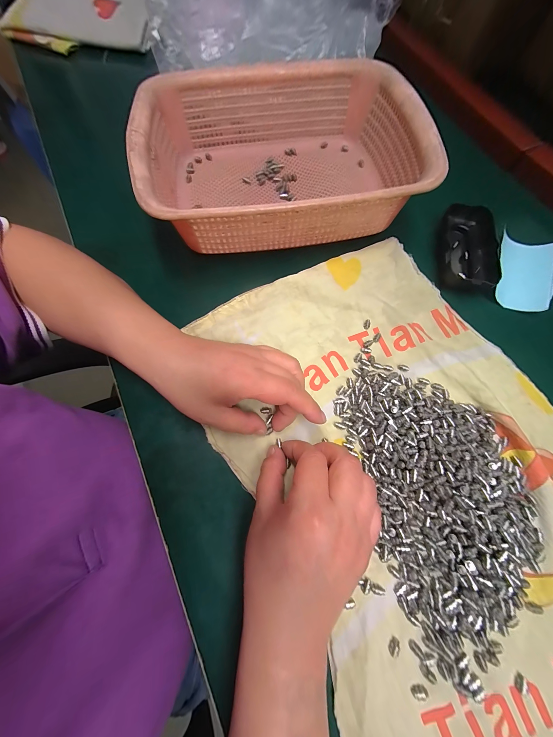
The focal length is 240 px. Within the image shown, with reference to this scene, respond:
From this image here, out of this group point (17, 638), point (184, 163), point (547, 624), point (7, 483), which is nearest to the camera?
point (17, 638)

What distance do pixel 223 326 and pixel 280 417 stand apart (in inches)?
4.41

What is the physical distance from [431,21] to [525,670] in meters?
0.833

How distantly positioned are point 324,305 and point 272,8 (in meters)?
0.522

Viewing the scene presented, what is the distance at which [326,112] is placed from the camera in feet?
1.005

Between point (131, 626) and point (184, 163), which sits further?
point (184, 163)

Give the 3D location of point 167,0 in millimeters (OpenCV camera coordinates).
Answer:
(-166, -565, 359)

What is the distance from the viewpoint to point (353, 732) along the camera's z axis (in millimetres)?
161

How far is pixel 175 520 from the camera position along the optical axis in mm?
201

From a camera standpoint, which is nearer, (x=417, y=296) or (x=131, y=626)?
(x=131, y=626)

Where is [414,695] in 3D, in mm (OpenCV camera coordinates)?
(97, 228, 167)

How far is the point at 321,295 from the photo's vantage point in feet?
0.836

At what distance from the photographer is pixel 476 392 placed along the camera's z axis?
0.742 ft

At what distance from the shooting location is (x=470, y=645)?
0.575ft

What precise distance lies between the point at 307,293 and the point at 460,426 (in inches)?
7.50

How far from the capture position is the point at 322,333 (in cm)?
25.1

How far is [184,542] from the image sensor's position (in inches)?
7.71

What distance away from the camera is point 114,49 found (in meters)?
0.423

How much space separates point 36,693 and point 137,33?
2.655 feet

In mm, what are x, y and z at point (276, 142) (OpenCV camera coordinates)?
(1, -312, 324)

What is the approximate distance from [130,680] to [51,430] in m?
0.175

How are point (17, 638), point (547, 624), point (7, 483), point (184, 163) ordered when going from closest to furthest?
point (17, 638)
point (7, 483)
point (547, 624)
point (184, 163)

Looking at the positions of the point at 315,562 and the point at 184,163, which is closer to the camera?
the point at 315,562
